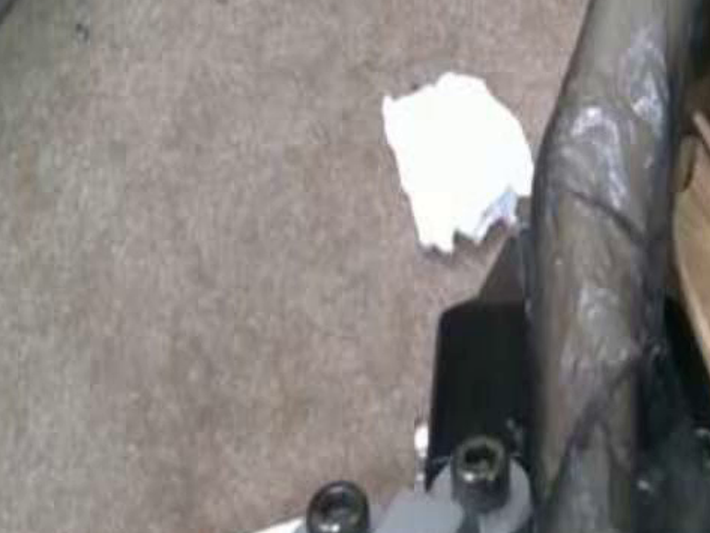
Please tell me the depth of the spot at <14, 263> as seen from the camera. I need it in millimeters. Just the number. 509
More than 600 mm between the camera and the spot at <234, 493>? No
From the camera's viewpoint, is the spot at <248, 20> closer in than the spot at <505, 213>? No
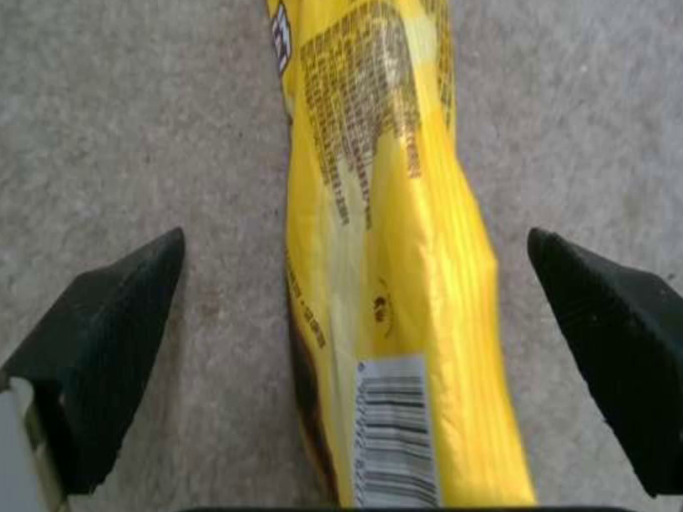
Please tell me the depth of the spot at <386, 283> as seen from the camera. I need it in millimeters. Just the number. 96
More than 140 mm between the camera and the spot at <344, 116>? No
From the camera's viewpoint, is the spot at <240, 241> closer in than the spot at <476, 89>? Yes
